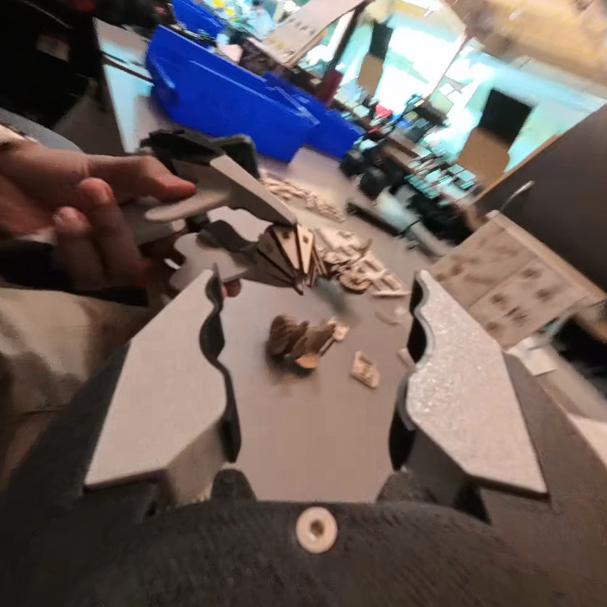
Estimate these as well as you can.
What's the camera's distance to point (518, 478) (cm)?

about 6.0 centimeters

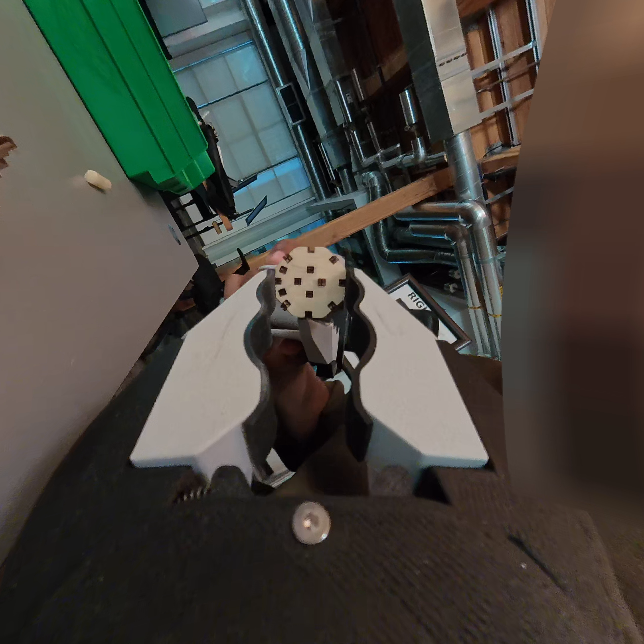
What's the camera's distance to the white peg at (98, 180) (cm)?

about 24.6 centimeters

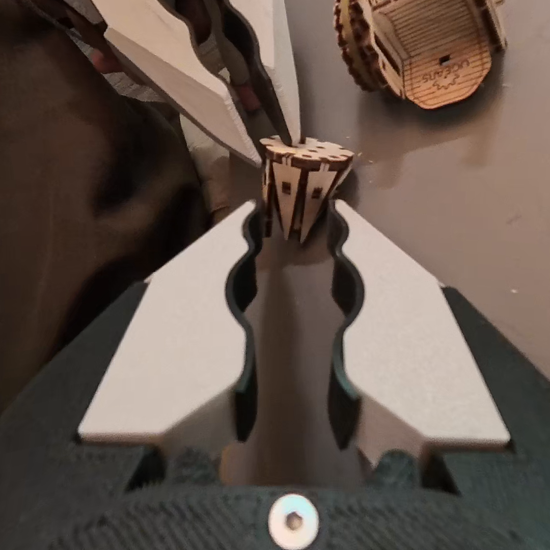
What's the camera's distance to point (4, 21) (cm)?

about 25.1 centimeters

